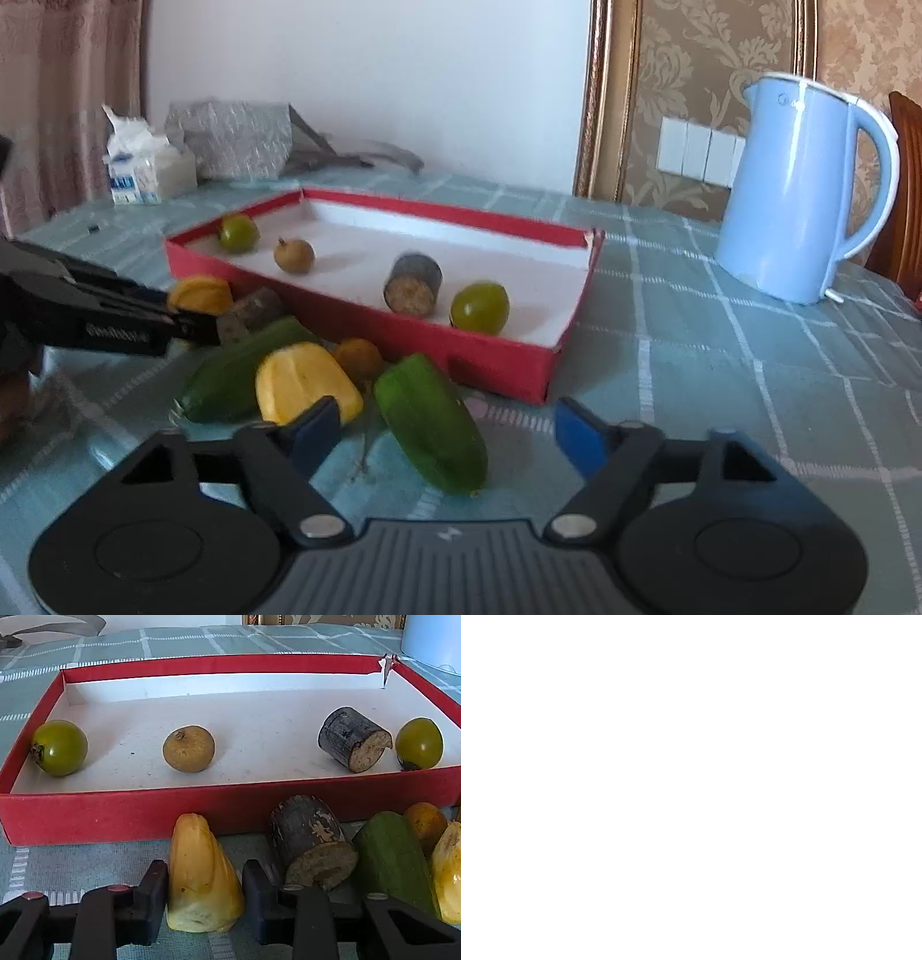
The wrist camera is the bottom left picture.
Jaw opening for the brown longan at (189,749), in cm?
3.0 cm
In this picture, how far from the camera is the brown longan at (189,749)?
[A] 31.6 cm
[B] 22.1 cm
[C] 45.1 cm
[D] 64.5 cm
B
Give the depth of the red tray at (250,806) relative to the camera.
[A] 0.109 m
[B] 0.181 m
B
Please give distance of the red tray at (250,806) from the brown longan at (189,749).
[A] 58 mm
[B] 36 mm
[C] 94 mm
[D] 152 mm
A
